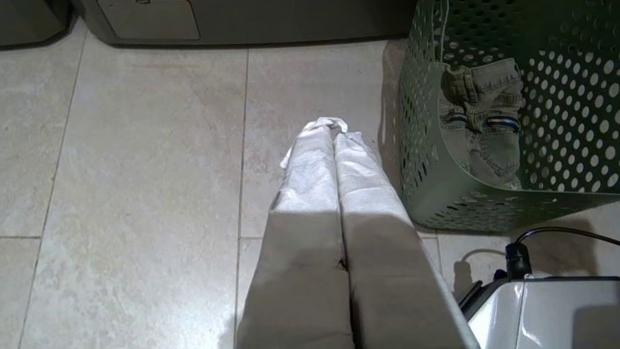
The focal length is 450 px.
Operator: Camera distance of the tiled floor at (57, 152)?
Robot: 0.770 m
Operator: Is it point (500, 163) or point (611, 49) that's farther from the camera?
Robot: point (500, 163)
Operator: is the camera less than 1.8 m away from point (29, 183)
Write 1 for yes and 0 for no.
Robot: 1
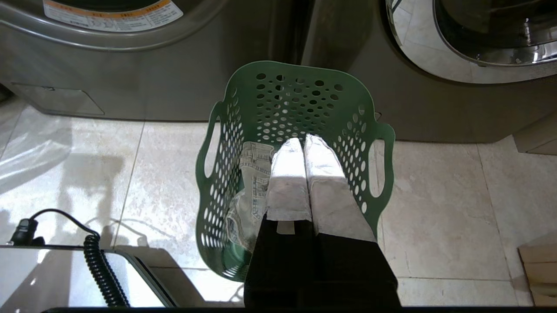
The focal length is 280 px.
Operator: Camera distance of point (87, 167)?
Robot: 0.716 m
Operator: Is it point (235, 153) or point (355, 87) that's farther from the camera?
Robot: point (235, 153)
Operator: is the camera less than 0.9 m away from point (401, 260)
Write 1 for yes and 0 for no.
Robot: 1
